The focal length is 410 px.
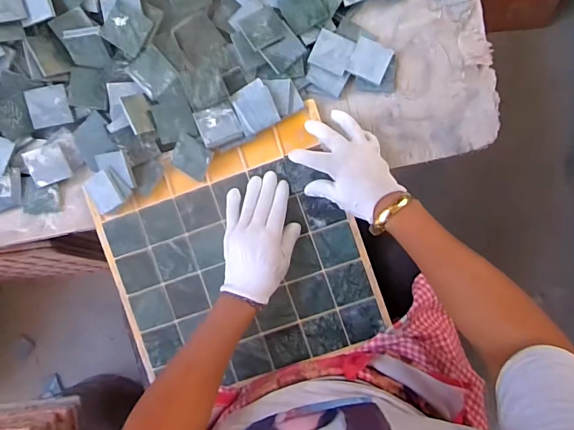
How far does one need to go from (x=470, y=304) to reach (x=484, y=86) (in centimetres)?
28.6

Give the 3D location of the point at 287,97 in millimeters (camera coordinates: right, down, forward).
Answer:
(0, -150, 529)

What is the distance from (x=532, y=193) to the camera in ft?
3.63

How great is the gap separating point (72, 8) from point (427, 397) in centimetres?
65.3

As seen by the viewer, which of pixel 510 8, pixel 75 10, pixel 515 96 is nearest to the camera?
pixel 75 10

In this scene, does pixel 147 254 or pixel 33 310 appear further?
pixel 33 310

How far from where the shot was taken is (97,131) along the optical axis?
0.56 m

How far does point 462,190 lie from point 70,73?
1006 mm

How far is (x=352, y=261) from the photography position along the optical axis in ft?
1.76

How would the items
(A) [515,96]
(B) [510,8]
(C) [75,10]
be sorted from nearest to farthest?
(C) [75,10] → (B) [510,8] → (A) [515,96]

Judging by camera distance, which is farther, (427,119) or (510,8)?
(510,8)

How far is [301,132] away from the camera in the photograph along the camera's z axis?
53.7 cm

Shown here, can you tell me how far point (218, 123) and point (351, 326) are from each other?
314mm

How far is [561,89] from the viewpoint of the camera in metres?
1.03

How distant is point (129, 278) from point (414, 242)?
1.225 ft

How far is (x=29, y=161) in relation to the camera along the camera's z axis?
0.57 meters

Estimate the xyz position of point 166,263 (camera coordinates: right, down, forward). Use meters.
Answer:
(-0.163, 0.066, 0.561)

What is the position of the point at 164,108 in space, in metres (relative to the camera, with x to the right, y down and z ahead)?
(-0.159, -0.138, 0.537)

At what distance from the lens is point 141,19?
1.704 feet

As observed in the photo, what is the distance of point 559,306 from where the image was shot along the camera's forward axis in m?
0.98

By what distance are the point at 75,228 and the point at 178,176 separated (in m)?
0.17

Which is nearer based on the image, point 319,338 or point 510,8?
point 319,338

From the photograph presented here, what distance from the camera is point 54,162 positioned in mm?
571
